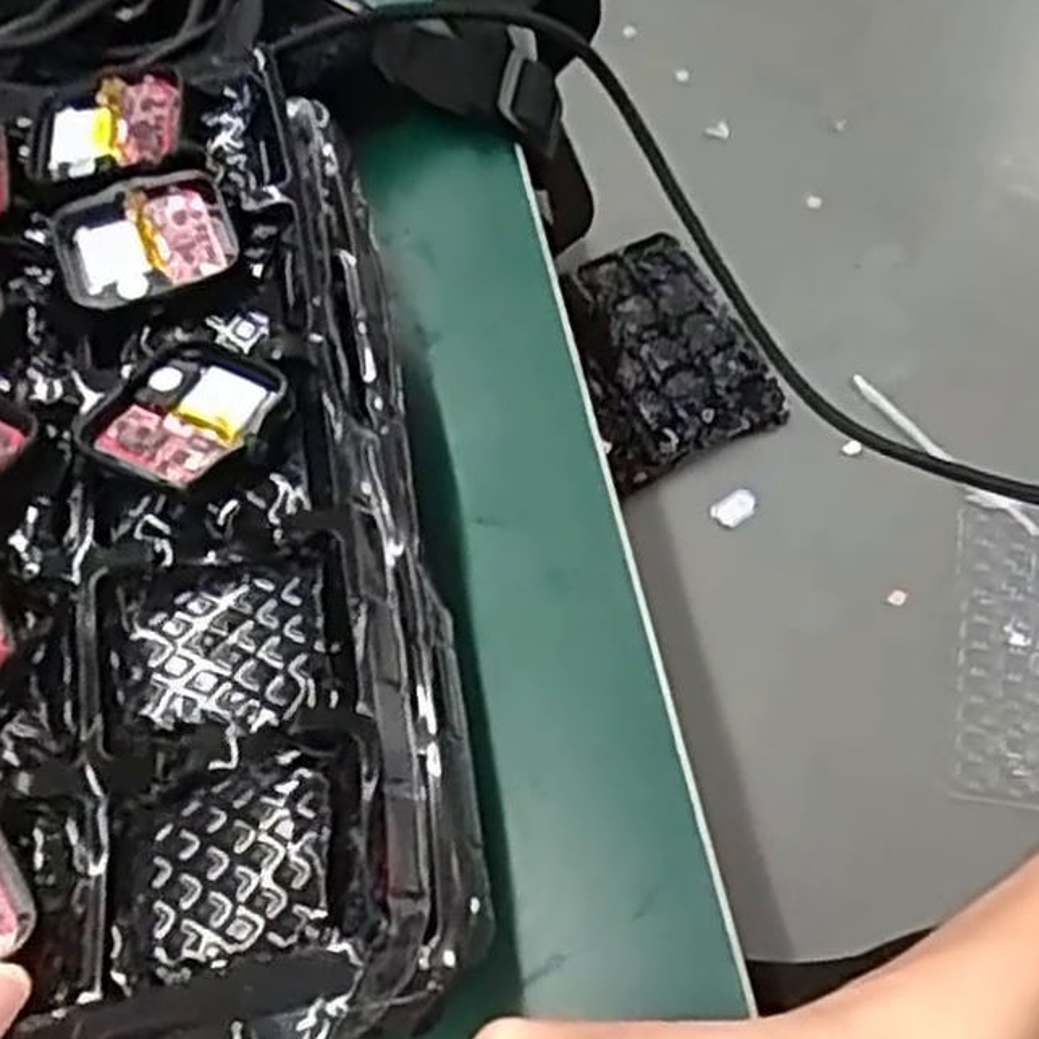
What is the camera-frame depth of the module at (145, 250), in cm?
30.1
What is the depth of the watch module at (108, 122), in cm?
31.7
